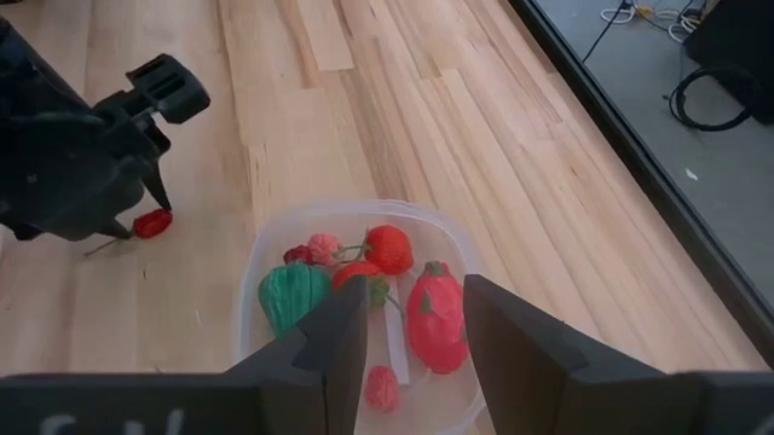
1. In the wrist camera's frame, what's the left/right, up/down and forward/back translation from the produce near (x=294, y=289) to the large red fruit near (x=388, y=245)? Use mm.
right 64 / up 27 / forward 33
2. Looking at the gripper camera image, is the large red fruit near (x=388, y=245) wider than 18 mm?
Yes.
